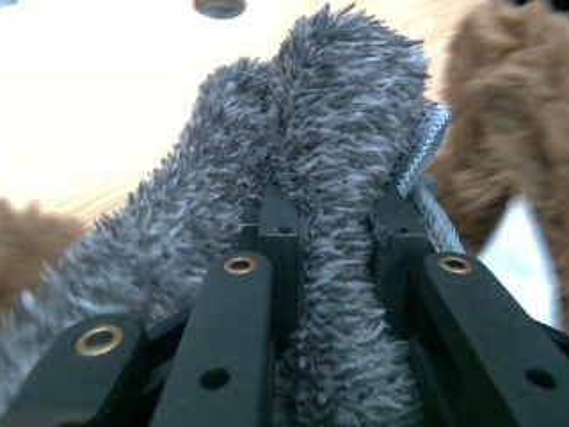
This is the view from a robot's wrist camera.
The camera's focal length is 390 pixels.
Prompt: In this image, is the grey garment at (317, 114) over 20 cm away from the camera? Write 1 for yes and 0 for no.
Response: 0

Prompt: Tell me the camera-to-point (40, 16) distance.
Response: approximately 32.9 cm

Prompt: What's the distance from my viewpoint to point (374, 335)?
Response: approximately 8.1 cm

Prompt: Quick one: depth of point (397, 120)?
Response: approximately 9.9 cm

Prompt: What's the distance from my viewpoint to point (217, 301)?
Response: approximately 6.6 cm

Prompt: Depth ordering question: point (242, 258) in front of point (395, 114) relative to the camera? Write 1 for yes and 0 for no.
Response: 1

